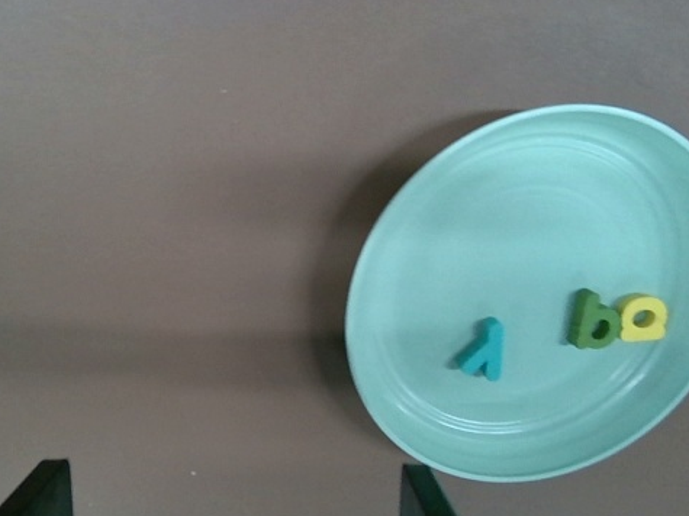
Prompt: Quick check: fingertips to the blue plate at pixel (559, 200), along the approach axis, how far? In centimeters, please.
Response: 12.2

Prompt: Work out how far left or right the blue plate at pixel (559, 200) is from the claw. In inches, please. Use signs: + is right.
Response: 6.0

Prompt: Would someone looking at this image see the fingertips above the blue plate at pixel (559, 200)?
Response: no

